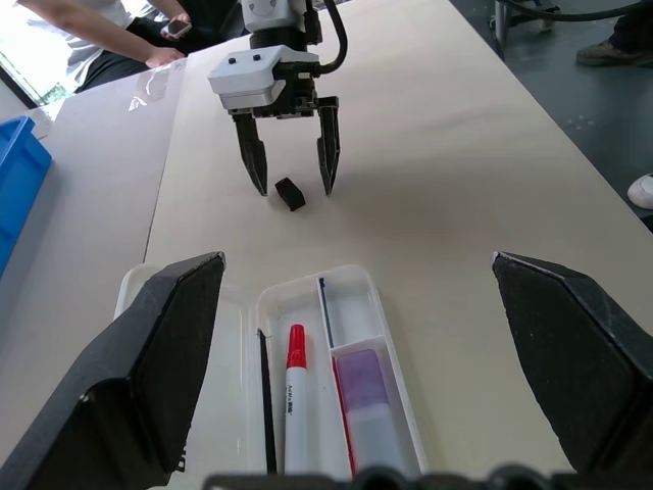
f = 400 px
1. Estimate the distance from the camera to the red marker at pixel column 297, row 392.
0.251 m from the camera.
2. The spot at column 404, row 152 or the spot at column 197, row 102, farther from camera?
Probably the spot at column 197, row 102.
3. The spot at column 41, row 417 is how far from the camera?
Estimated at 0.058 m.
4. Say the depth of the spot at column 424, row 358.
0.253 m from the camera.
5. Quick one: the spot at column 612, row 424 nearer the lens than the spot at column 400, row 432? Answer yes or no.
yes
6. Give me the depth of the spot at column 110, row 243.
Around 0.412 m.
7. Kindly provide the distance between the red marker at pixel column 297, row 392 and the spot at column 424, row 358.
Approximately 0.083 m.
8. How far do you reckon the spot at column 400, row 432 is from the spot at column 41, row 417?
Approximately 0.206 m.
